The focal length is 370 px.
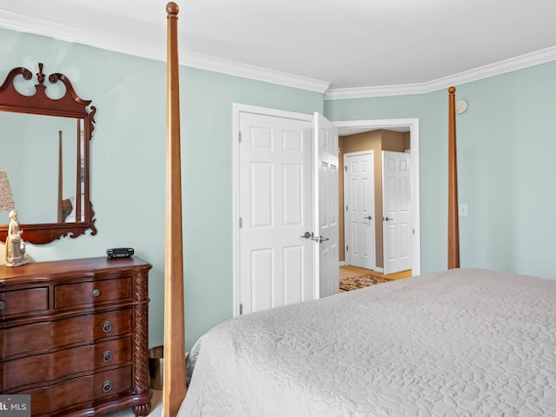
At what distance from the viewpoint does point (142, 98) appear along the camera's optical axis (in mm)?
2665

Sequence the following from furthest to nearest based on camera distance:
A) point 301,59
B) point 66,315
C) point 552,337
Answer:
point 301,59 > point 66,315 > point 552,337

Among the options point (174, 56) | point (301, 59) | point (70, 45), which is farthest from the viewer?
point (301, 59)

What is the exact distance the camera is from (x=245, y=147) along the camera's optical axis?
309cm

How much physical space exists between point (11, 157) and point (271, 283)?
6.85ft

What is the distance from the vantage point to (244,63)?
303cm

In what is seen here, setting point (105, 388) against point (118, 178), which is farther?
point (118, 178)

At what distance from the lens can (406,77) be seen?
343cm

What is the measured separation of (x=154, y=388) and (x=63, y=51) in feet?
7.67

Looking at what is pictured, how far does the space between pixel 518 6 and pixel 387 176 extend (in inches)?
154

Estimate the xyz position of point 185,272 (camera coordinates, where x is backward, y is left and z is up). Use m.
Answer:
(-2.85, 0.72, -0.50)

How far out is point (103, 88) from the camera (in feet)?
8.30

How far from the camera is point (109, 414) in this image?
2.16m

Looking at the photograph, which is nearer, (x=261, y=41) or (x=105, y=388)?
(x=105, y=388)

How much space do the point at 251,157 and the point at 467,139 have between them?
6.60 feet

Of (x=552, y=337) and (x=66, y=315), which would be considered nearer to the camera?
(x=552, y=337)

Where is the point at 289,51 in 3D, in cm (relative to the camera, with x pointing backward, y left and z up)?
(-279, -9, 120)

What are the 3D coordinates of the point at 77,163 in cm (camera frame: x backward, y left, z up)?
(-242, 133, 30)

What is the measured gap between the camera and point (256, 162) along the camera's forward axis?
314 cm

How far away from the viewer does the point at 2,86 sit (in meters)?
2.19

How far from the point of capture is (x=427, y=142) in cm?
370

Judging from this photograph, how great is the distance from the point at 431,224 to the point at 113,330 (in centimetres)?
299

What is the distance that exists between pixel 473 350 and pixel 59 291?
191 centimetres
